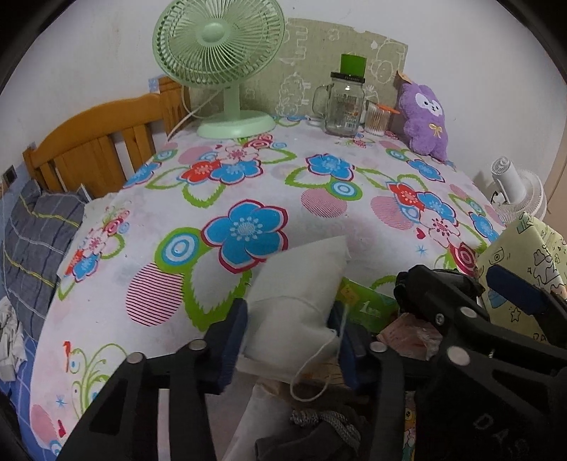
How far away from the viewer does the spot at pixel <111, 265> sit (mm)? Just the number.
166

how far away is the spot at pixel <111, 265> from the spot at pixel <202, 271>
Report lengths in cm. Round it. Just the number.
11

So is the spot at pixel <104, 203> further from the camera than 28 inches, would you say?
No.

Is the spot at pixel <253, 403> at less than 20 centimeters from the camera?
Yes.

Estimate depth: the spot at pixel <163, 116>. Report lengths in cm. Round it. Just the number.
43

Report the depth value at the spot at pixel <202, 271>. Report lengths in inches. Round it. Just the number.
7

